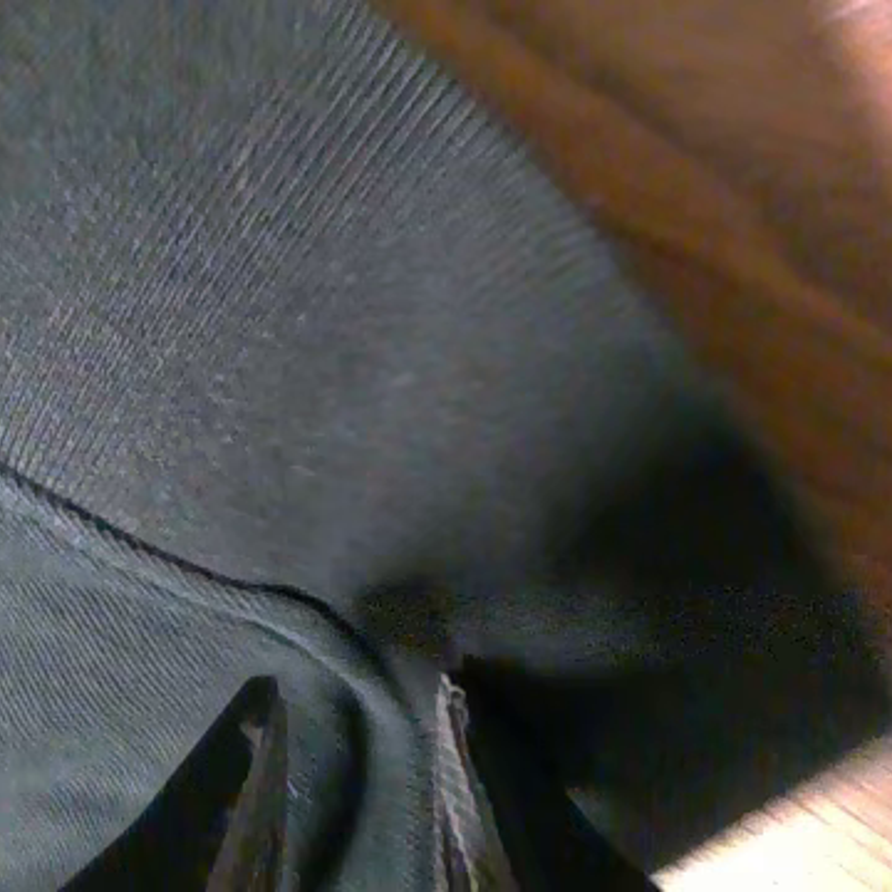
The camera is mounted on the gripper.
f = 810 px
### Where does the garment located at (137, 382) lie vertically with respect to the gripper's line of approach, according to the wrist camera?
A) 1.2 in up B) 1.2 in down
A) 1.2 in up

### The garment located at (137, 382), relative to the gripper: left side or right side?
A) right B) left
B) left

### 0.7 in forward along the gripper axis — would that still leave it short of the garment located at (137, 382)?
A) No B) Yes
B) Yes

